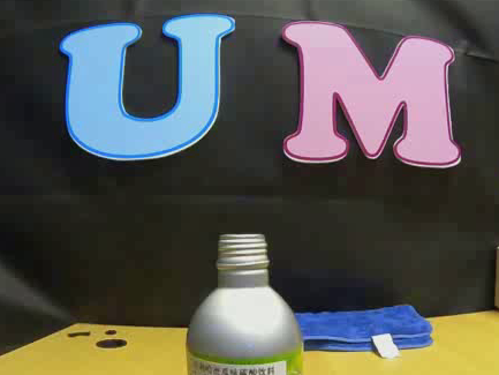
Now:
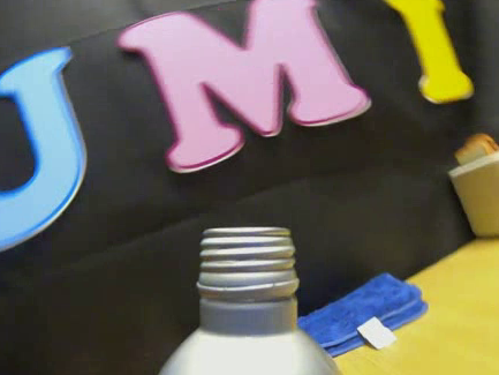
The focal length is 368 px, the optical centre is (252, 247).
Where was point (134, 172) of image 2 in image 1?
[251, 143]
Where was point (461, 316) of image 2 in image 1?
[455, 358]
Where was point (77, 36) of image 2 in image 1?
[246, 12]
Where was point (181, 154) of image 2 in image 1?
[295, 144]
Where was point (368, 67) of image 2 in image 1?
[473, 131]
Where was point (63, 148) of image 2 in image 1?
[203, 101]
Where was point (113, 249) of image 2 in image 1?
[205, 200]
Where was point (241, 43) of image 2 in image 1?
[379, 71]
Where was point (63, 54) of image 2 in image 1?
[229, 23]
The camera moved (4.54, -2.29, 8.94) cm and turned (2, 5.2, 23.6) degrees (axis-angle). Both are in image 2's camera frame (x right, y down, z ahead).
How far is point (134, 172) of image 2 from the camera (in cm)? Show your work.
Match in image 1: (251, 143)
Lens distortion: too large to triangulate
Depth ≈ 50.4 cm
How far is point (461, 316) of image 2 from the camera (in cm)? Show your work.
Match in image 1: (455, 358)
Lens distortion: too large to triangulate
Depth ≈ 39.3 cm
